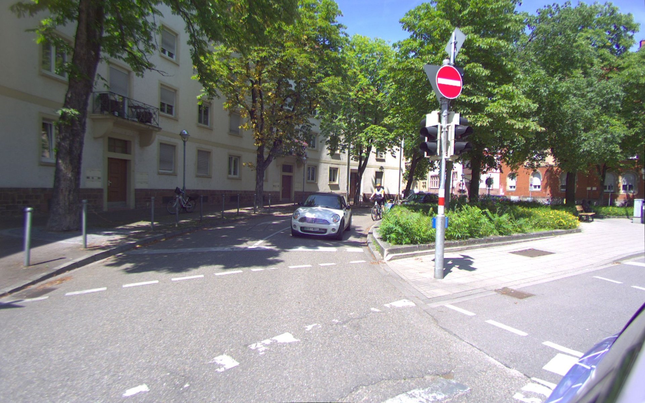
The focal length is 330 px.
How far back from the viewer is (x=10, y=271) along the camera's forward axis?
5.44 meters

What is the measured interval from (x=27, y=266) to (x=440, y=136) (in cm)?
749

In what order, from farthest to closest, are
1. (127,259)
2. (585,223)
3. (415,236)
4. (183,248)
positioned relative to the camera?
(585,223) → (415,236) → (183,248) → (127,259)

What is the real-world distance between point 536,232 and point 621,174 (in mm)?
41781

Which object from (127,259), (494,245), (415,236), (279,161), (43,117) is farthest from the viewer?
(279,161)

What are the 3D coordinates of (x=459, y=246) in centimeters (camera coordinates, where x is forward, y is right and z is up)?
(895, 380, -127)

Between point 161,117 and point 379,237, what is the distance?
46.8 feet

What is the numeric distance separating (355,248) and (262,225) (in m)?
5.29

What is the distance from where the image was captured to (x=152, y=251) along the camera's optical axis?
7.74 metres

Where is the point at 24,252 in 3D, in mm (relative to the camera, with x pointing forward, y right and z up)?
(6550, -5762, -1043)

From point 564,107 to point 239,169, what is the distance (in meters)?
19.7

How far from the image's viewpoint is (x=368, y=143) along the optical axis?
2927 cm

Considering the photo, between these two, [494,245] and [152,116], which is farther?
[152,116]

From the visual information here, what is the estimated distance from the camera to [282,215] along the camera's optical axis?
18386 millimetres

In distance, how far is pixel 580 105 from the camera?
1585cm

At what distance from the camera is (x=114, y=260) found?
22.3 ft

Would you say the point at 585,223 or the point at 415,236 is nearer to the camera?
the point at 415,236

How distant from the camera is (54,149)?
28.3ft

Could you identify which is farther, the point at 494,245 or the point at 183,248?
the point at 494,245

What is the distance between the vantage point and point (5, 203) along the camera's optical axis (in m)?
10.6

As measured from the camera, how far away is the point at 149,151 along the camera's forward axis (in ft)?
56.3

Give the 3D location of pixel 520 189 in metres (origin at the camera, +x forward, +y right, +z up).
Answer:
(47.62, 28.88, 1.07)

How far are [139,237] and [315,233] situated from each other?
484cm
